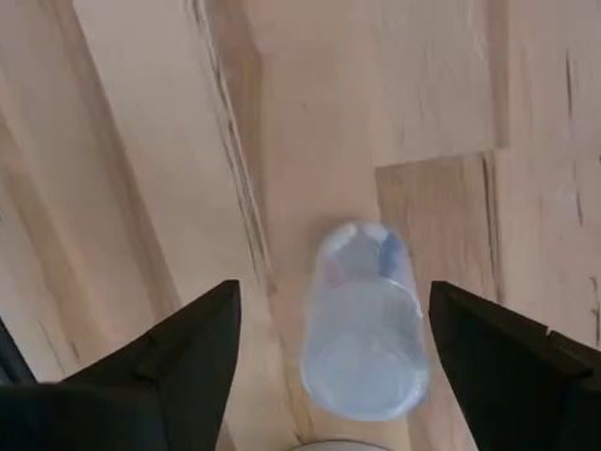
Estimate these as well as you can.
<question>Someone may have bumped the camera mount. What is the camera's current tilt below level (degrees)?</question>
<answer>66</answer>
